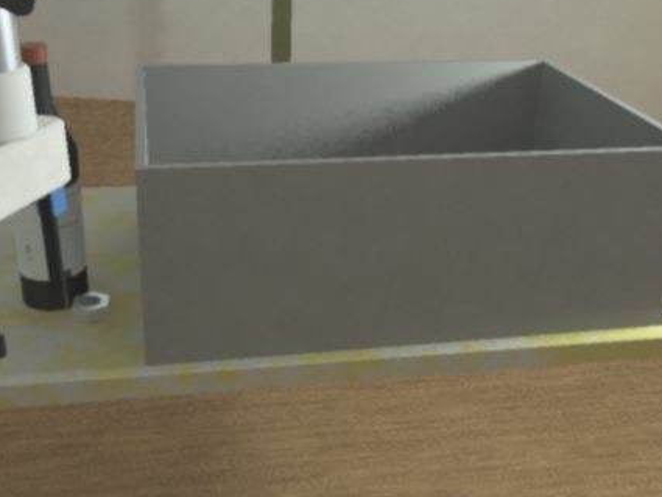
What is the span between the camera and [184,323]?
892 mm

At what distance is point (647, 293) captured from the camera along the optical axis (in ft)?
3.271

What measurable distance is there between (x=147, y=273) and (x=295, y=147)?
44.5cm

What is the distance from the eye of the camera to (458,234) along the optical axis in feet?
2.990

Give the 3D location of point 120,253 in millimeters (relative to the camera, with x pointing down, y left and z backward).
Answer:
(6, 277, -1135)

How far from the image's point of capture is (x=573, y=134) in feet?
3.903

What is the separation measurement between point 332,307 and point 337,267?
48mm

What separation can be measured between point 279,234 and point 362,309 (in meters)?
0.130

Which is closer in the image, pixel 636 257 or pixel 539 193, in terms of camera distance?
pixel 539 193

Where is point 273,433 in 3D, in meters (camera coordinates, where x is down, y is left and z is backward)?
(0.399, 0.124, -1.883)

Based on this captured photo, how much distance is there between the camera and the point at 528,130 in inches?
51.67

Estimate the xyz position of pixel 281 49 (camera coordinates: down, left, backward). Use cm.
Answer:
(-62.4, 15.6, -266.8)

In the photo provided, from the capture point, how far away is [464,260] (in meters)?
0.928

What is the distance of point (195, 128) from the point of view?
1.205 metres

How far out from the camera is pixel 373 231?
88.9cm

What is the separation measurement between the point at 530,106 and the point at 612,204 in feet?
1.305

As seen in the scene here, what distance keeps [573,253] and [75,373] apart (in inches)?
21.51

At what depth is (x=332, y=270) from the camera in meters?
0.900

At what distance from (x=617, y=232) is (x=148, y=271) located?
1.663 ft
